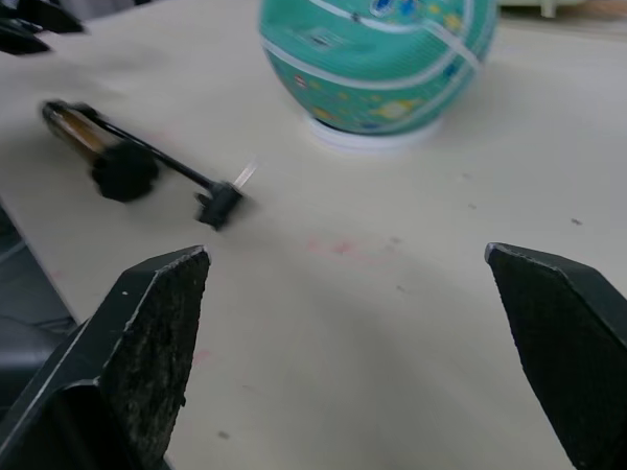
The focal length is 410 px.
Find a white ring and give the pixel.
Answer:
(373, 137)

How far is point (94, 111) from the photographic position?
1.170 ft

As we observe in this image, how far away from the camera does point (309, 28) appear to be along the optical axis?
0.863 feet

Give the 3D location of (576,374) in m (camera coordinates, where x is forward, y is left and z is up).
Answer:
(0.069, -0.044, -0.024)

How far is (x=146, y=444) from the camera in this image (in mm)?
65

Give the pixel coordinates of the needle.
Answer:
[245, 174]

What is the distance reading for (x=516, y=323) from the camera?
8.9 cm

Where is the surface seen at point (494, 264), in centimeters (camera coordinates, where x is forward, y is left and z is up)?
(9.7, -4.3, -0.7)

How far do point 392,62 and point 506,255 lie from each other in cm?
18.5

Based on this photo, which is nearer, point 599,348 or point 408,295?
point 599,348

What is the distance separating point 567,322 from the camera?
0.231 ft

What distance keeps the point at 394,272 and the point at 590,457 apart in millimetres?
151

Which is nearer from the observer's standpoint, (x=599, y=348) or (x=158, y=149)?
(x=599, y=348)

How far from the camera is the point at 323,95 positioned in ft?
0.902

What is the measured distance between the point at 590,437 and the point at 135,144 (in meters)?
0.300

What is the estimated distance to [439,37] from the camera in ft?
0.783

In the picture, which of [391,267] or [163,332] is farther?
[391,267]

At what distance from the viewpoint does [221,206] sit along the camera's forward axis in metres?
0.258

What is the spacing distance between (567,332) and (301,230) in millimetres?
187
